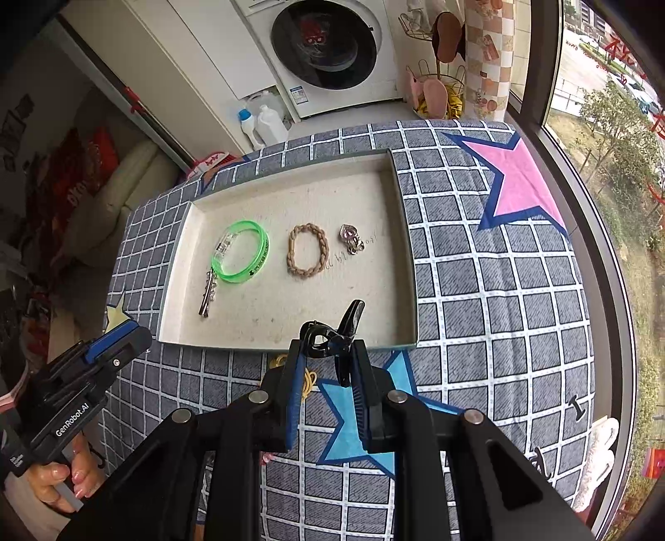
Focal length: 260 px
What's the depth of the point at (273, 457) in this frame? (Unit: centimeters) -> 20.9
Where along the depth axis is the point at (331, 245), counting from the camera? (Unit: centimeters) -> 26.3
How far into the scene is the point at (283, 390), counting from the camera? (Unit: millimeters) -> 77
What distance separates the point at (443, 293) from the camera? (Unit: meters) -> 0.217
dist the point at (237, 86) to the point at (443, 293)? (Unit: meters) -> 1.419
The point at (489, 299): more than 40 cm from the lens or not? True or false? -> false
